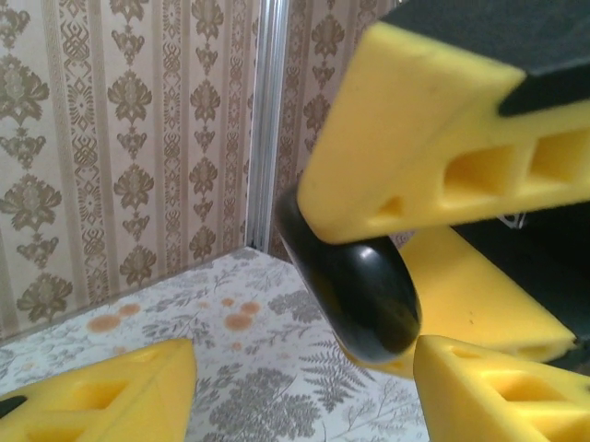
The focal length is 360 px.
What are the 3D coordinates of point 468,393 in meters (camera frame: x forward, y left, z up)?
(0.065, -0.031, -0.031)

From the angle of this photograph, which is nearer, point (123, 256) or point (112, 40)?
point (112, 40)

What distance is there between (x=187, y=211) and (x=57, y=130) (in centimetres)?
25.6

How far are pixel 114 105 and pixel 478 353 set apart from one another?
557 mm

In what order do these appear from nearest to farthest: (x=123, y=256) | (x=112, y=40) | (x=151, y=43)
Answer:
(x=112, y=40) < (x=151, y=43) < (x=123, y=256)

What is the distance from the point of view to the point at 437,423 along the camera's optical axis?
0.08 meters

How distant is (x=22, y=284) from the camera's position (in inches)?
18.31

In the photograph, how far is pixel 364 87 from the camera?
0.06 meters

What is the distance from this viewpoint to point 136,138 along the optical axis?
0.55m

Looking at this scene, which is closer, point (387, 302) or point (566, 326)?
point (387, 302)

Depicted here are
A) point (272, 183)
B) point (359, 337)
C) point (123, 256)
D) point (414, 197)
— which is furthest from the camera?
point (272, 183)

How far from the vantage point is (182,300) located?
562 mm

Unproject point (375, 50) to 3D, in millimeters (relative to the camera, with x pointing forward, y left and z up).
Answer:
(63, -14, 30)

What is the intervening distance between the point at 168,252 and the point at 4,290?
246 mm

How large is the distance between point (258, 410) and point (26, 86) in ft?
1.49

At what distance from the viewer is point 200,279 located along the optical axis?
2.068 ft

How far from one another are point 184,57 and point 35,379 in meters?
0.49

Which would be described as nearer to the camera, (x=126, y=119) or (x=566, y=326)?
(x=566, y=326)

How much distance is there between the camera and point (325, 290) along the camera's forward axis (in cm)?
7.6

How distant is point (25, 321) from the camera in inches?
18.88

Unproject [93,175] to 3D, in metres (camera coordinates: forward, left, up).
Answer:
(0.506, 0.290, 0.066)

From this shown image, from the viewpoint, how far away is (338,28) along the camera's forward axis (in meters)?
0.63

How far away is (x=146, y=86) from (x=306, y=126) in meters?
0.30
